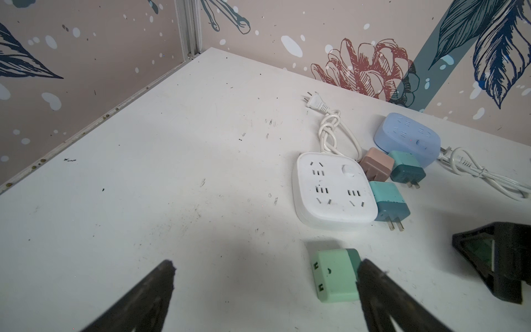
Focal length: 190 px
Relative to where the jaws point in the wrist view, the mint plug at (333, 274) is 8 cm down.
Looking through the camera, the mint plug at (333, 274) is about 18 cm away.
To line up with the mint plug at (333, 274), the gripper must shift right.
